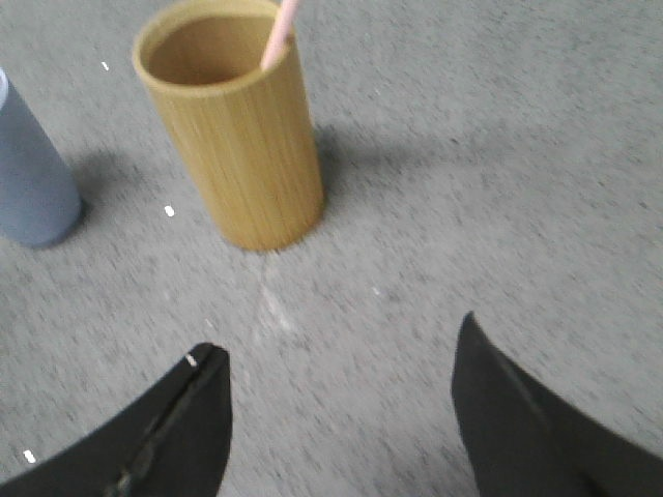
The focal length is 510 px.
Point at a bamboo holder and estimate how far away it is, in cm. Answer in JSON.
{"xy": [235, 118], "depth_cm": 24.5}
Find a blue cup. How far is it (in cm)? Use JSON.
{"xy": [39, 199], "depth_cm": 33.2}
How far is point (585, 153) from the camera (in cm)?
35.2
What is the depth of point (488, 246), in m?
0.32
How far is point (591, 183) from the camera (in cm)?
33.7
